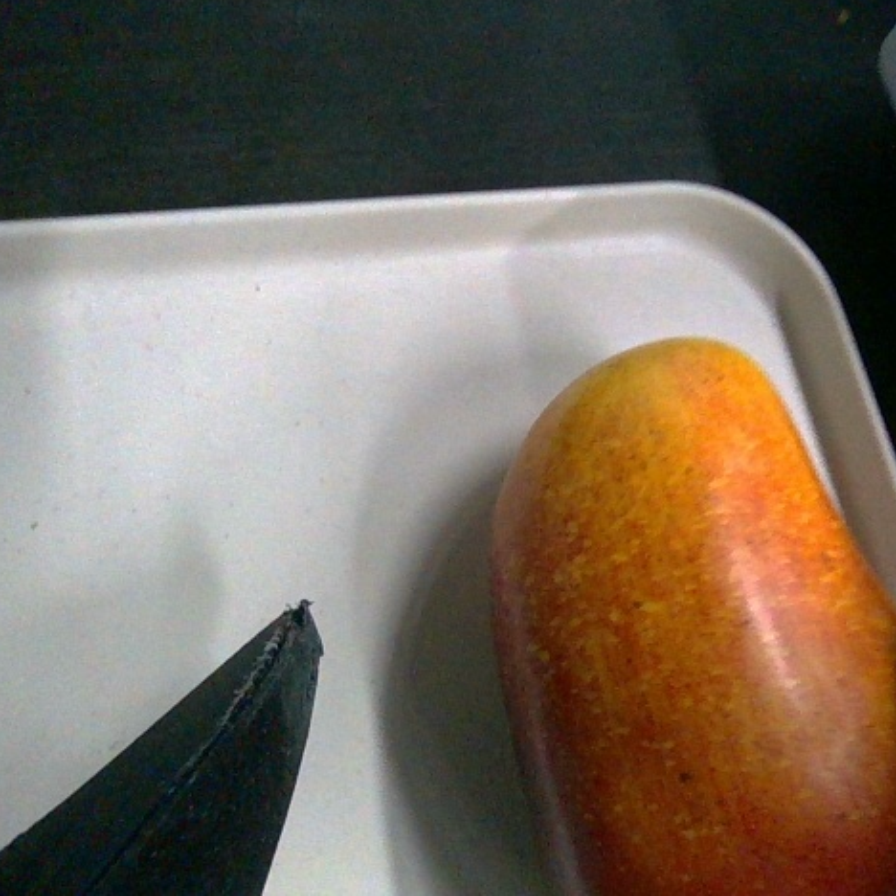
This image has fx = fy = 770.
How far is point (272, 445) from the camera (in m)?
0.147
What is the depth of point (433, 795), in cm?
13.0
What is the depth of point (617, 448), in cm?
9.8
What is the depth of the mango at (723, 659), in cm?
9.9
